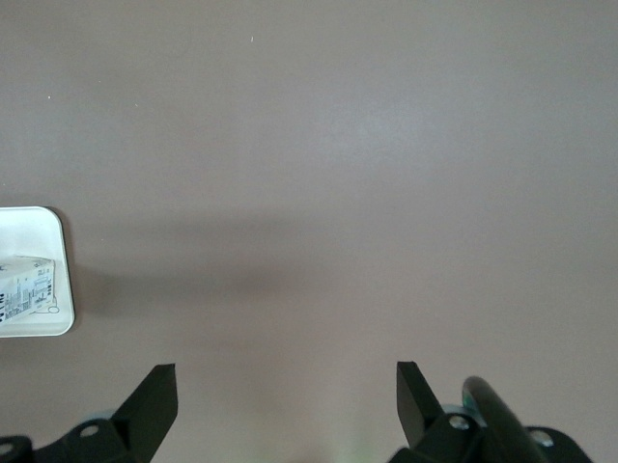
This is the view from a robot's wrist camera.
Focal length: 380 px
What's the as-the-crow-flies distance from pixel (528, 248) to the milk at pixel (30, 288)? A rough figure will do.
Around 79 centimeters
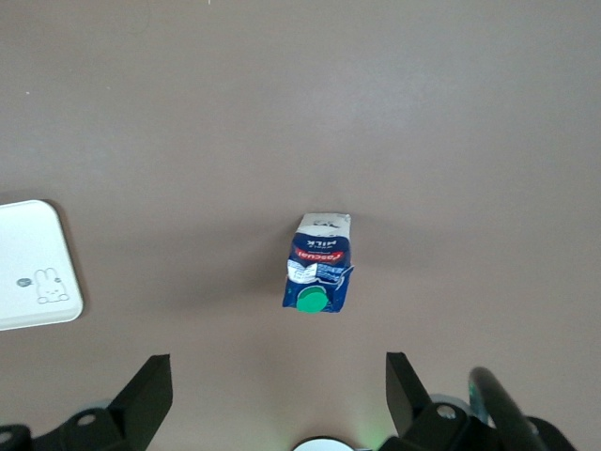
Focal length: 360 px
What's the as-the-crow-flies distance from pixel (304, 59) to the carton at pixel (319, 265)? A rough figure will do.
Around 32 centimeters
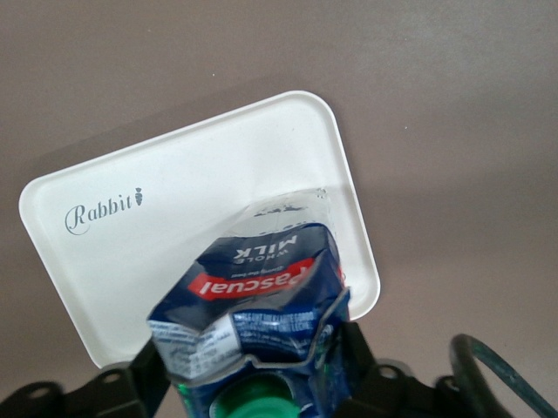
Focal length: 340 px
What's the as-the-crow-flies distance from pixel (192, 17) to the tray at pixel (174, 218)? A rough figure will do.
Around 18 centimeters
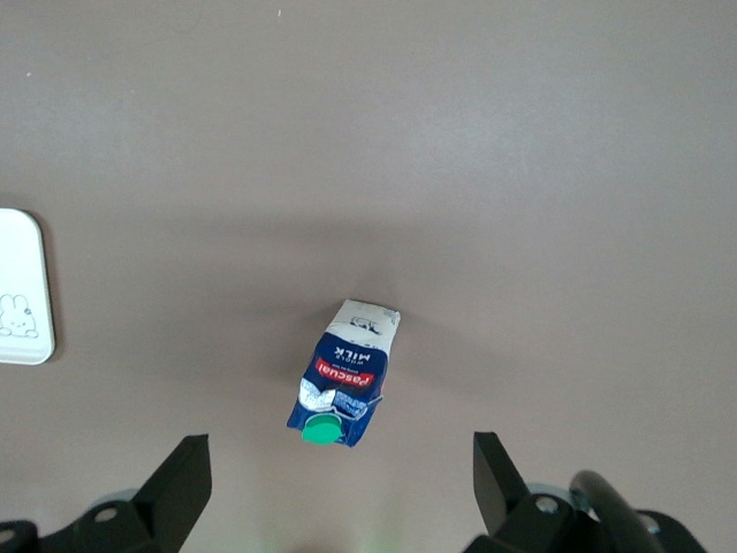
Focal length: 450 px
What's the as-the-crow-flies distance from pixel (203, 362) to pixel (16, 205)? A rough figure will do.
Around 32 centimeters
